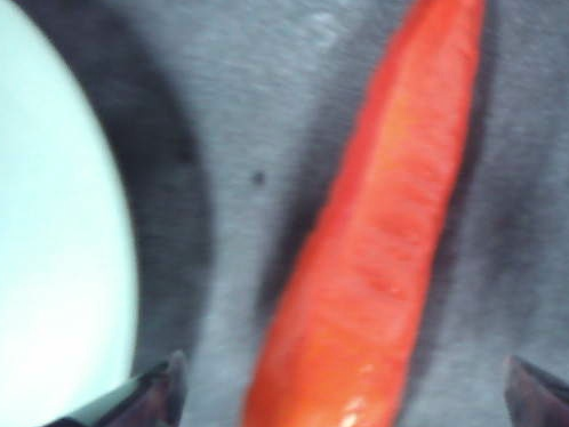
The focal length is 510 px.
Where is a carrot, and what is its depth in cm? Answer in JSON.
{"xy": [367, 274], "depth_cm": 12.3}
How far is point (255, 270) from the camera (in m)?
0.156
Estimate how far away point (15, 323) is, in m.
0.167
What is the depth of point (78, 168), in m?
0.148
